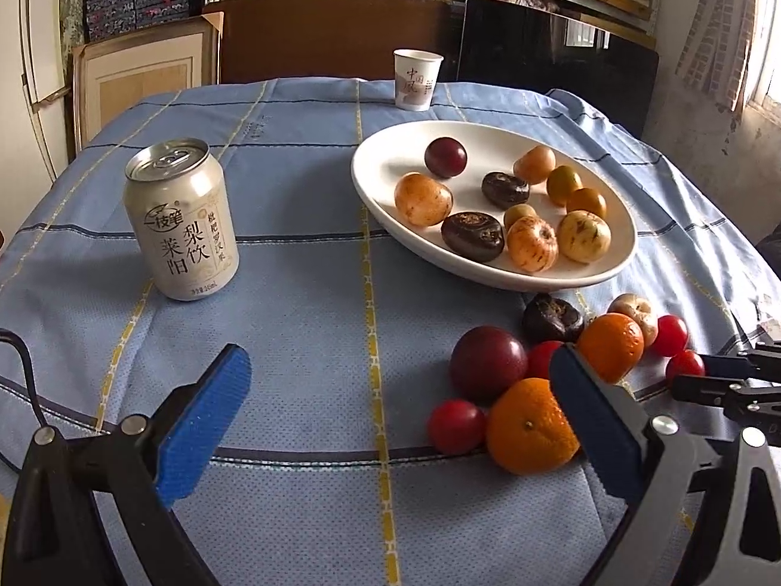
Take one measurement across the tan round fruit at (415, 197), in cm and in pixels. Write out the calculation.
Actual size ≈ 4.2 cm
Edges: (396, 187), (447, 215)
Size in pixels = √((447 − 396)² + (215 − 187)²) = 58 px
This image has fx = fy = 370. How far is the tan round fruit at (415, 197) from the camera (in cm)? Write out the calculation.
Depth = focal length × actual size / size in pixels = 370 × 4.2 / 58 = 26.8 cm
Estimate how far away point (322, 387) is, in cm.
18.1
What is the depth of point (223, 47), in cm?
105.9
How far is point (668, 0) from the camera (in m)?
1.077
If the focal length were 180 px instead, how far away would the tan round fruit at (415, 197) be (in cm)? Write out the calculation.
Depth = focal length × actual size / size in pixels = 180 × 4.2 / 58 = 13.0 cm
